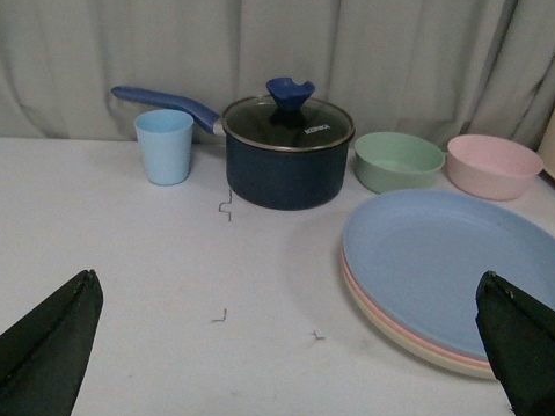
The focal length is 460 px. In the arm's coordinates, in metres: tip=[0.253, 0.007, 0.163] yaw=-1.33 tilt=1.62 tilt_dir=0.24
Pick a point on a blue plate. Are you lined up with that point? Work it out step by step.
Blue plate: at (418, 246)
Where the gripper would land if lowered vertically: below the image
Gap right in the image ≈ 0.197 m
Gap up in the image ≈ 0.328 m
Image right, in the arm's axes = (cos(yaw), sin(yaw)) = (cos(-1.33), sin(-1.33)) = (0.238, -0.971)
Image up, in the arm's axes = (-sin(yaw), cos(yaw)) = (0.971, 0.238)
Move = gap right × image right + gap up × image up = 0.197 × (0.238, -0.971) + 0.328 × (0.971, 0.238) = (0.365, -0.113) m
New position = tip + move = (0.253, 0.007) + (0.365, -0.113) = (0.618, -0.106) m
Length of the move = √(0.365² + (-0.113)²) = 0.382 m
Lined up (within 0.02 m)? 0.382 ≥ 0.02, so no
